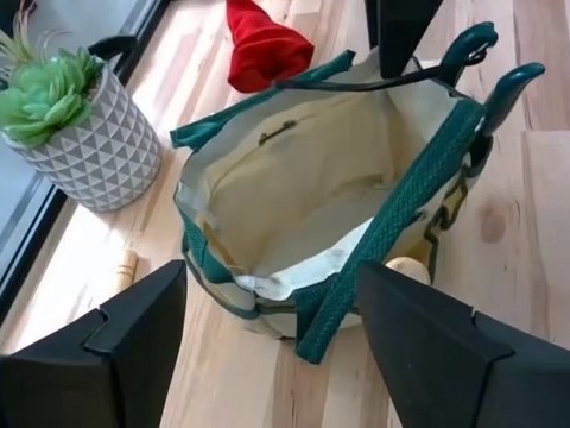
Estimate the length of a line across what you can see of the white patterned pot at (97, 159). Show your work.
Actual span: about 12.3 cm
Opposite edges: (52, 180), (144, 116)
Span in the image = sqrt((144 - 52)^2 + (180 - 116)^2) = 112 px
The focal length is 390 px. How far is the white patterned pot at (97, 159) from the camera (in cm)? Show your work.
Distance = focal length * actual span / span in the image = 390 * 12.3 / 112 = 42.8 cm
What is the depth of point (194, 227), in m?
0.23
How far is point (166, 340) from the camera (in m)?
0.09
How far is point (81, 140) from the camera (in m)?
0.37
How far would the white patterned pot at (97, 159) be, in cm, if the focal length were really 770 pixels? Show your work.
Distance = focal length * actual span / span in the image = 770 * 12.3 / 112 = 84.6 cm
